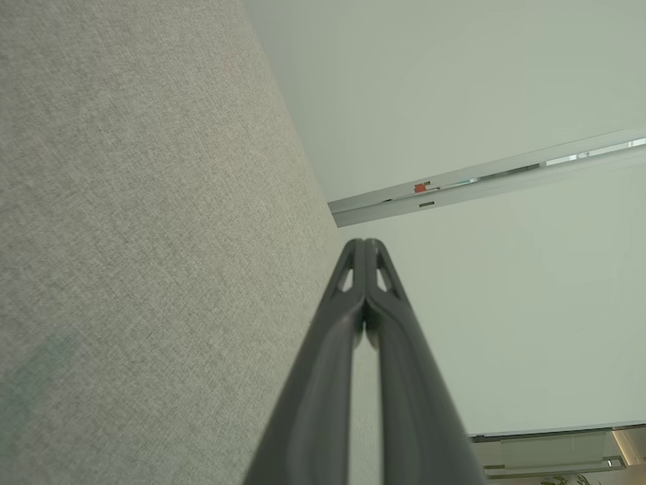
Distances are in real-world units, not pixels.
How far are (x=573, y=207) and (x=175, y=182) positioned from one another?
80.4 cm

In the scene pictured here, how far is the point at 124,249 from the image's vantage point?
17.0cm

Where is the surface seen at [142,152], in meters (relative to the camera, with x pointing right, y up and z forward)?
(-0.099, 0.050, 0.189)

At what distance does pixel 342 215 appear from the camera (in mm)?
820

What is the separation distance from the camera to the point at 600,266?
72.5 centimetres

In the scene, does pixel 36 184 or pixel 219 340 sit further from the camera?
pixel 219 340

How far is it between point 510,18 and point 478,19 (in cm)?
5.6

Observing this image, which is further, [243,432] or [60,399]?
[243,432]

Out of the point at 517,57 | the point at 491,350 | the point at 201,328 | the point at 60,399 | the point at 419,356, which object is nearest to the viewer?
the point at 419,356

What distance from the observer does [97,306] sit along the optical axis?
15.5 cm

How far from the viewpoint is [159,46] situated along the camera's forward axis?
0.217 meters

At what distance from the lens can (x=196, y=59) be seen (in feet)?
0.822

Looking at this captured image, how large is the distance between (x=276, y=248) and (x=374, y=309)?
22.5 cm

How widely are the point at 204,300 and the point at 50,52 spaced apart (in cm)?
14.5

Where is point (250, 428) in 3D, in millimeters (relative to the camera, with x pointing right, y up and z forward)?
(-47, -123, 226)

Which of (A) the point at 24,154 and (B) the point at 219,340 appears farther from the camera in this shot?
(B) the point at 219,340

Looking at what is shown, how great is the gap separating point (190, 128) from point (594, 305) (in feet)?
3.258

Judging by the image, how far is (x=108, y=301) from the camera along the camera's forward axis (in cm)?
15.9

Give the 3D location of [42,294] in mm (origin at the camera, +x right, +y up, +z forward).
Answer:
(-110, -20, 137)

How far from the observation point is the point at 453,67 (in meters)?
0.593

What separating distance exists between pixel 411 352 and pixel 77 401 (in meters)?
0.148

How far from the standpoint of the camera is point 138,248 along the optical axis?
17.7 cm

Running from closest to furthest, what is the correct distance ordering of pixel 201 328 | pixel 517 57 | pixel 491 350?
pixel 201 328
pixel 517 57
pixel 491 350
